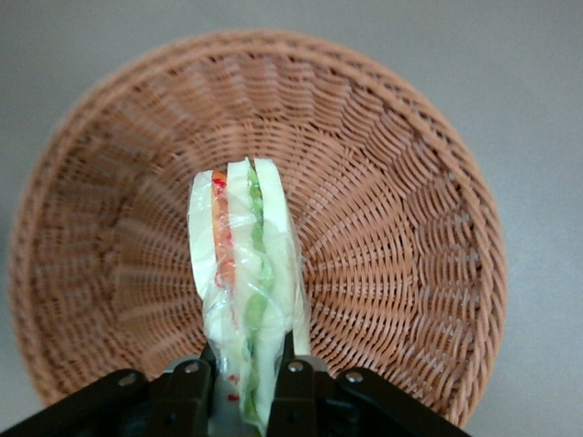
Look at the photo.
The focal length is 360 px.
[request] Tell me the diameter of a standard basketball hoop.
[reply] A standard basketball hoop is 18 inches, or about 46 centimetres, in diameter.
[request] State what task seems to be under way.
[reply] The gripper seems to be putting a wrapped sandwich into a woven basket or lifting it out.
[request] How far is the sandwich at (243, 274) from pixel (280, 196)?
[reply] 4.0 cm
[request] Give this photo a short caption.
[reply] Gripper holding wrapped sandwich over wicker basket
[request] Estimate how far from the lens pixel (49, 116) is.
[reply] 26.9 cm
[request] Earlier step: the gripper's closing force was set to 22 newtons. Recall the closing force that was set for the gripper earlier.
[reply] The closing force was set to 22 newtons.
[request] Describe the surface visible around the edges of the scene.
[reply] It is a plain, smooth grey surface.
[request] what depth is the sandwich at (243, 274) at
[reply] 14.4 cm
